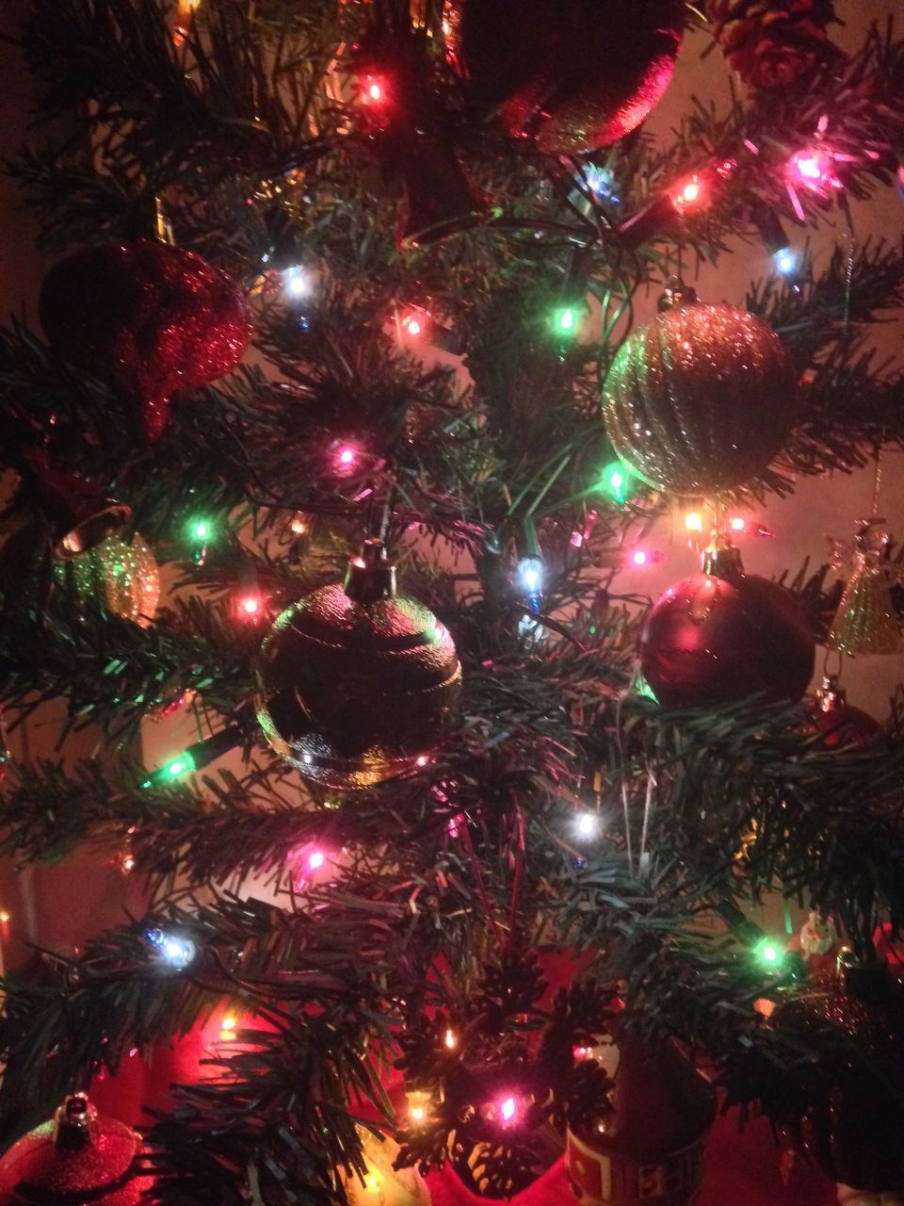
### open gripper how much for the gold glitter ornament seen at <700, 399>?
about 0.059 meters

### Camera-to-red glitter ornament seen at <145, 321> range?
about 0.282 meters

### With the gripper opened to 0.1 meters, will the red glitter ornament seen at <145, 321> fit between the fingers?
yes

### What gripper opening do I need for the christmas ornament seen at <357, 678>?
about 0.059 meters

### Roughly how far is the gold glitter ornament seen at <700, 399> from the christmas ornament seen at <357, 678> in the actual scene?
about 0.136 meters

